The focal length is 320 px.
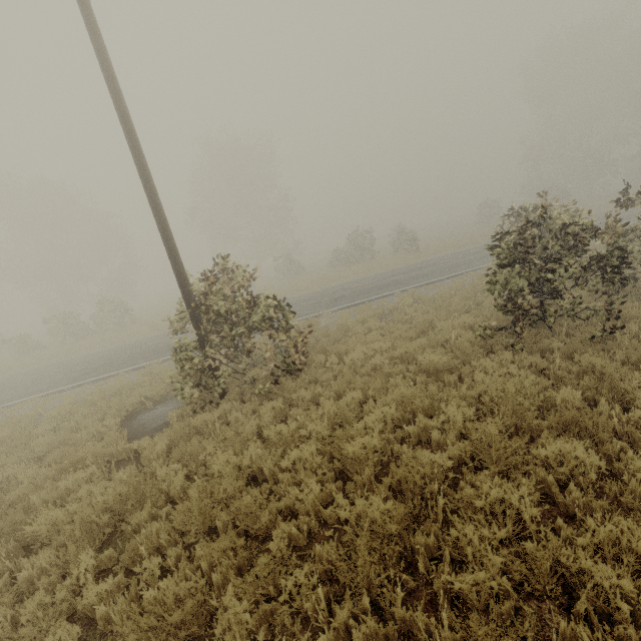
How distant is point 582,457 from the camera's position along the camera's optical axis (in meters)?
3.89

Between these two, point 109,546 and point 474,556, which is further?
point 109,546

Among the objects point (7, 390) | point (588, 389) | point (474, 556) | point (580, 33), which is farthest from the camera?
point (580, 33)

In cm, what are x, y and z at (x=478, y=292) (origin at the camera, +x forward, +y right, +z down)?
(1219, 600, -105)

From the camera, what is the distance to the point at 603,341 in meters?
7.00

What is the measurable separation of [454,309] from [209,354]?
26.5 ft

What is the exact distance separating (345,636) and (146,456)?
18.3 feet

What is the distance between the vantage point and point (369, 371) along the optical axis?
8031mm

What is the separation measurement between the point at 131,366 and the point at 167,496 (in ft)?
32.8

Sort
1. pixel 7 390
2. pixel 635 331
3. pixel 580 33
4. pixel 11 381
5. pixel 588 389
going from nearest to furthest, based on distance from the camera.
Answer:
pixel 588 389 < pixel 635 331 < pixel 7 390 < pixel 11 381 < pixel 580 33

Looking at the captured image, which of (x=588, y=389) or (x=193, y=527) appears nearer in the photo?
(x=193, y=527)

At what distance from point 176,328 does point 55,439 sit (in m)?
4.30

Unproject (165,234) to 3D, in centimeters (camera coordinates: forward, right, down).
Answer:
(729, -352, -195)

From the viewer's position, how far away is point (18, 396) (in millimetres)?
13391

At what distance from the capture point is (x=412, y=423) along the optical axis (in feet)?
18.2

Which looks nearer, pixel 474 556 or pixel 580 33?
pixel 474 556

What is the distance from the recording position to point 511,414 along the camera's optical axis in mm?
5250

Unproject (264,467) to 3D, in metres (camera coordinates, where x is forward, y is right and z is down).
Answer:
(5.45, -0.95, 2.50)

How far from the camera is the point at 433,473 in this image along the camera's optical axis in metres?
4.55

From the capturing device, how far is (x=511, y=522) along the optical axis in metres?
3.65

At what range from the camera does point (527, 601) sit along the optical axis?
307cm

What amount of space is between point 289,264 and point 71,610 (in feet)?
104
